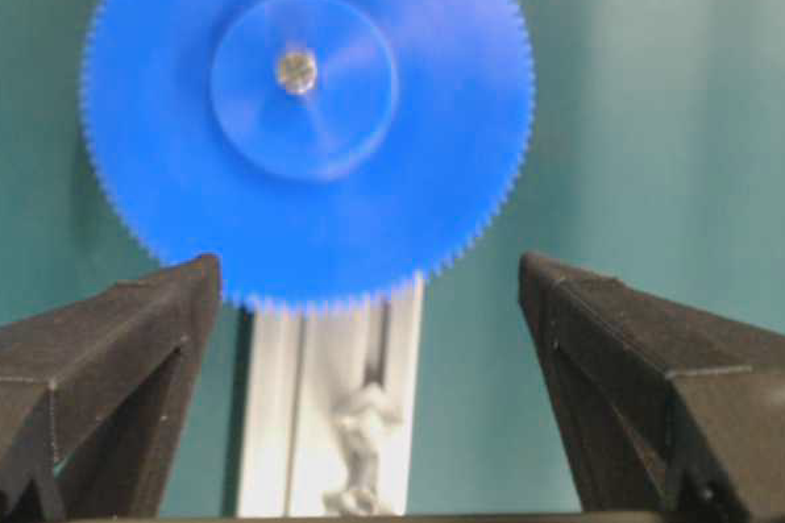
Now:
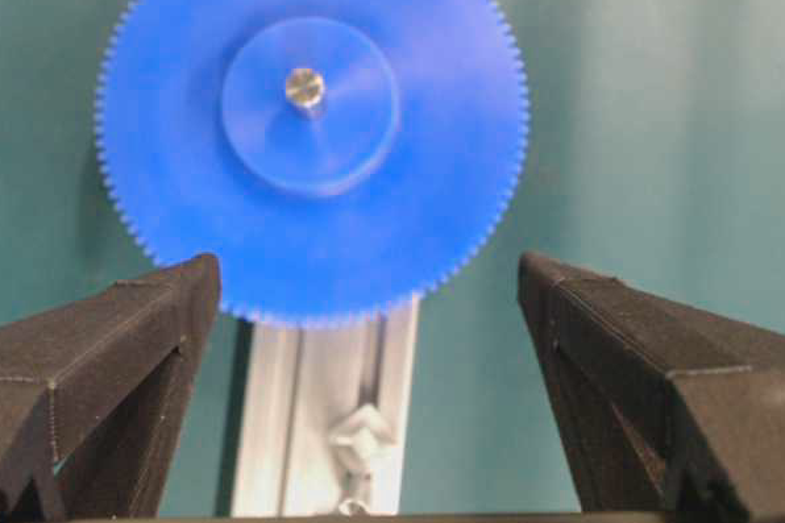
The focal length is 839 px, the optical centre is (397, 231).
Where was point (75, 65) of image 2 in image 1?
[60, 38]
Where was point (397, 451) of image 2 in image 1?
[404, 430]
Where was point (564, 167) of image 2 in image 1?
[571, 134]
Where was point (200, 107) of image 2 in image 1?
[190, 90]
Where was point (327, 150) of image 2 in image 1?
[323, 134]
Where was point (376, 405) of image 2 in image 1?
[381, 384]
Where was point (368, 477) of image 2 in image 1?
[375, 456]
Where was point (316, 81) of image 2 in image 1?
[308, 64]
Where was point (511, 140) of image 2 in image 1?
[516, 116]
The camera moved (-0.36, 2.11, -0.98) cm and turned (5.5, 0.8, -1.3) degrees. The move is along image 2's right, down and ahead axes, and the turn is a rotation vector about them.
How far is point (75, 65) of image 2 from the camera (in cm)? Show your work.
Match in image 1: (60, 38)
Lens distortion: small
Corrected for the turn = (60, 38) rotated by (-5.5, -0.8, 1.3) degrees = (56, 113)
Shift in y = 113 − 65 = 48 px
Pixels from centre = 113 − 231 = -118 px
Depth = (focal length × move down − pixels from centre × move ahead) / shift = (839 × 2.11 − (-118) × (-0.98)) / 48 = (1770.29 − 115.64) / 48 = 1654.65 / 48 = 34.5 cm
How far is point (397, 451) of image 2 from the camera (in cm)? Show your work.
Match in image 1: (404, 430)
Lens distortion: small
Corrected for the turn = (404, 430) rotated by (-5.5, -0.8, 1.3) degrees = (387, 517)
Shift in y = 517 − 451 = 66 px
Pixels from centre = 517 − 231 = 286 px
Depth = (focal length × move down − pixels from centre × move ahead) / shift = (839 × 2.11 − 286 × (-0.98)) / 66 = (1770.29 − (-280.28)) / 66 = 2050.57 / 66 = 31.1 cm
